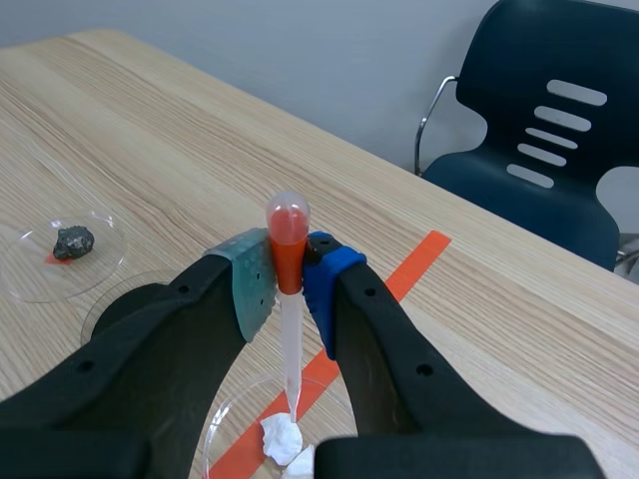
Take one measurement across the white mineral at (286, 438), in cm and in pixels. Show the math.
Real span ≈ 2.3 cm
Edges: (263, 441), (302, 437)
Apparent span = √((302 - 263)² + (441 - 437)²) = 39 px
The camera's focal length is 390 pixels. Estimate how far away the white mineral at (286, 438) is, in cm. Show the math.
Distance from the camera = focal length × real span / apparent span = 390 × 2.3 / 39 = 23.0 cm
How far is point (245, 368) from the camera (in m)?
0.259
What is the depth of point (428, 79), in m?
0.950
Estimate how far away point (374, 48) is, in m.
0.922
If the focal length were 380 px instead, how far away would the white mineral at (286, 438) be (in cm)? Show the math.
Distance from the camera = focal length × real span / apparent span = 380 × 2.3 / 39 = 22.4 cm
